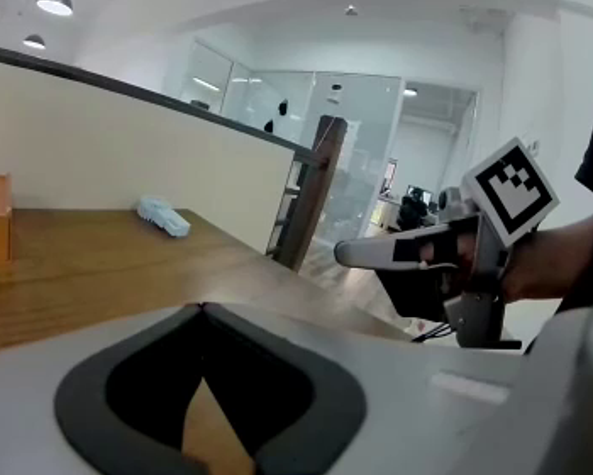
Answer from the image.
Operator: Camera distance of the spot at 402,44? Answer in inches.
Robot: 110.6
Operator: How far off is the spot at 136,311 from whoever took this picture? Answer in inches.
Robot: 9.9
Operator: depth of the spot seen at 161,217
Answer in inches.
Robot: 18.1
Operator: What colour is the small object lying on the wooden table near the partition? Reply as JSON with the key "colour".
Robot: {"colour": "light blue"}
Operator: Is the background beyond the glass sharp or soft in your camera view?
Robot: The background beyond the glass looks soft and lacks fine detail.
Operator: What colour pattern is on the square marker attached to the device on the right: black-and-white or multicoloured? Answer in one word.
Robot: Black-and-white
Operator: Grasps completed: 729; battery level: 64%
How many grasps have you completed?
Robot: I have completed 729 grasps.
